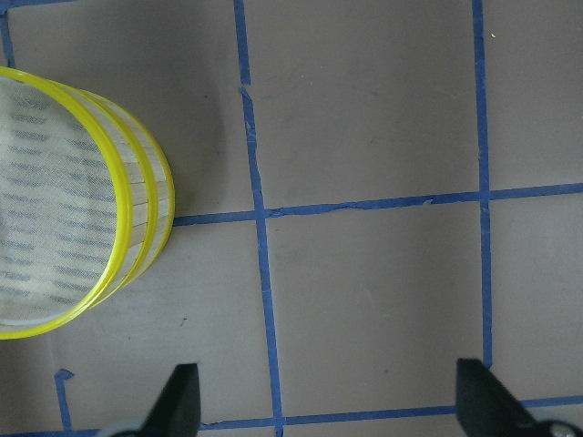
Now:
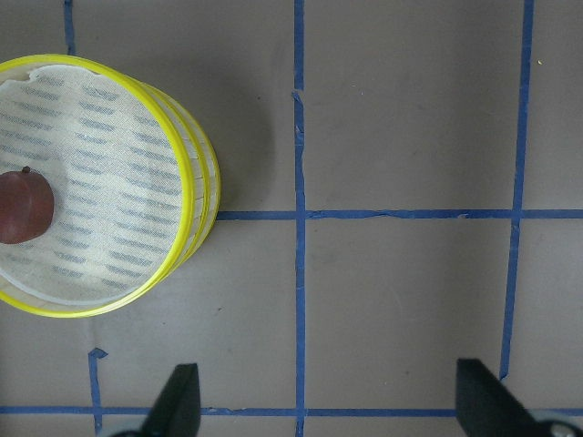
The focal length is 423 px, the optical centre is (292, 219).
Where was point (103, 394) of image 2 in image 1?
[73, 417]
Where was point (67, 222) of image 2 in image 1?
[8, 239]
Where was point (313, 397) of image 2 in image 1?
[291, 404]
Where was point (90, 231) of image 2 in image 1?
[33, 247]
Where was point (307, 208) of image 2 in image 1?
[266, 206]
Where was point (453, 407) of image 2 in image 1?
[441, 405]
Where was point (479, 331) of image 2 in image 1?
[457, 322]
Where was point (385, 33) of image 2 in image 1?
[330, 19]
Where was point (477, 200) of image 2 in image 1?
[442, 185]
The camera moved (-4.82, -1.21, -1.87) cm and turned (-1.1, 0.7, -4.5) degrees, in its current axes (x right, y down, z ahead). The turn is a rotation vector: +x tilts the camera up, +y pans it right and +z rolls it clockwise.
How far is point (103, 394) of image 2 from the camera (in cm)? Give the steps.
Match in image 1: (73, 417)
Lens distortion: small
Corrected for the turn = (73, 417) rotated by (1.1, -0.7, 4.5) degrees = (54, 391)
Parallax in x = 54 - 103 = -49 px
Pixels from centre = 54 - 292 = -238 px
Depth = (focal length × move right - pixels from centre × move ahead) / parallax = (423 × (-4.82) - (-238) × (-1.87)) / (-49) = (-2038.86 - 445.06) / (-49) = -2483.92 / (-49) = 50.7 cm
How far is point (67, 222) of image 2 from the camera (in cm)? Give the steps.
Match in image 1: (8, 239)
Lens distortion: small
Corrected for the turn = (8, 239) rotated by (1.1, -0.7, 4.5) degrees = (0, 208)
Parallax in x = 0 - 67 = -67 px
Pixels from centre = 0 - 292 = -292 px
Depth = (focal length × move right - pixels from centre × move ahead) / parallax = (423 × (-4.82) - (-292) × (-1.87)) / (-67) = (-2038.86 - 546.04) / (-67) = -2584.9 / (-67) = 38.6 cm
